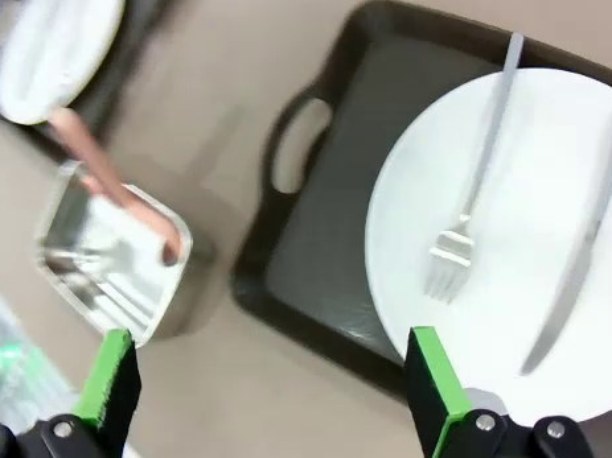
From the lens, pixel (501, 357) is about 31.3 cm away.
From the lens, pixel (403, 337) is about 33.5 cm away.
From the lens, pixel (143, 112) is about 49.1 cm away.
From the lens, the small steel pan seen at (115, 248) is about 47.9 cm away.
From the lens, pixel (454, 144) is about 34.2 cm away.
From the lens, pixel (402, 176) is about 35.3 cm away.
